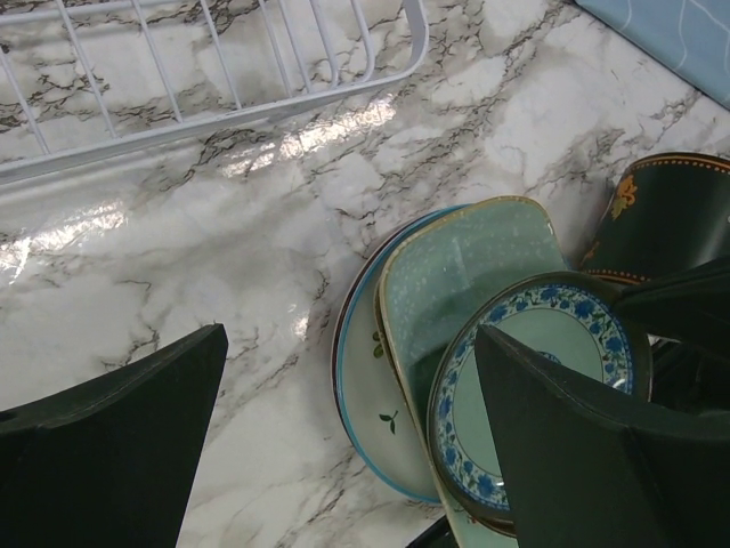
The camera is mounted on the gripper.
Operator: what's the gap in depth from the spot at pixel (130, 220) to the spot at pixel (653, 178)
Report lengths in cm. Round it.
Robot: 10 centimetres
